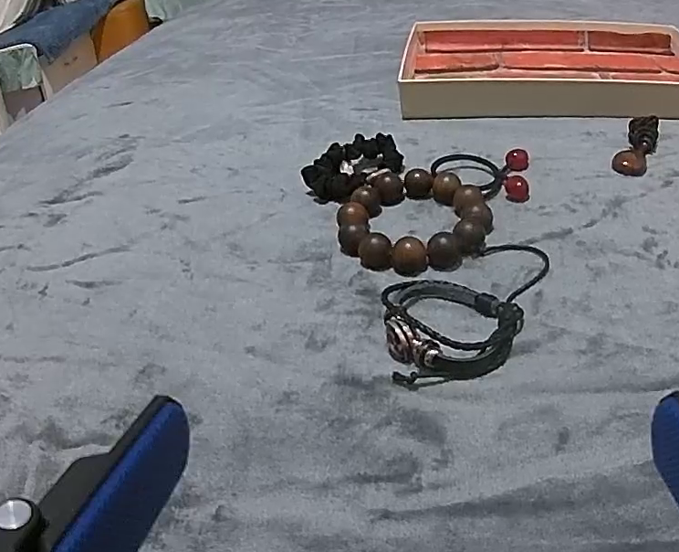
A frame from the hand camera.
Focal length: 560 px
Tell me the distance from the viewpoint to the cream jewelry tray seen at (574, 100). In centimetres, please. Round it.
44
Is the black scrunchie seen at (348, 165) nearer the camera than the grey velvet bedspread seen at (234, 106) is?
yes
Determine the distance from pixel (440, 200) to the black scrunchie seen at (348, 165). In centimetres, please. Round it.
8
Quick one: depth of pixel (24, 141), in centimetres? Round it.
59
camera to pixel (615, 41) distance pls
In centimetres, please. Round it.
60
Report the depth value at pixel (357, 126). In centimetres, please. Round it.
47
